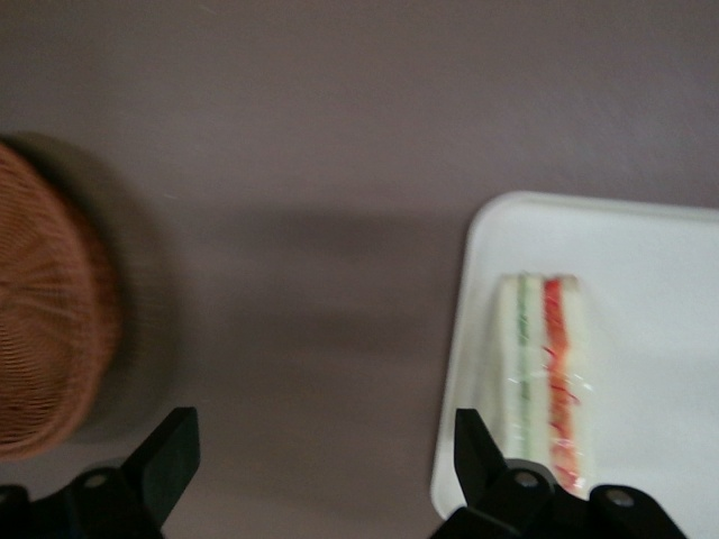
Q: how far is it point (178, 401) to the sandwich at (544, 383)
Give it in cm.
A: 31.0
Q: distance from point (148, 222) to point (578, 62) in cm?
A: 33.8
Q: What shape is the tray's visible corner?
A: Rounded
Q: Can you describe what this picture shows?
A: A wrapped sandwich with green and red fillings sits on a white tray to the right, with a round woven basket on the left and black gripper fingers at the bottom, all over a plain grayish-brown surface.
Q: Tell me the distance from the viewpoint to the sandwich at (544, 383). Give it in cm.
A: 25.8
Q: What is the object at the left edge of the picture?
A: It is a reddish-brown woven wicker basket.
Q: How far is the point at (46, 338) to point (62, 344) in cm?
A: 1.7
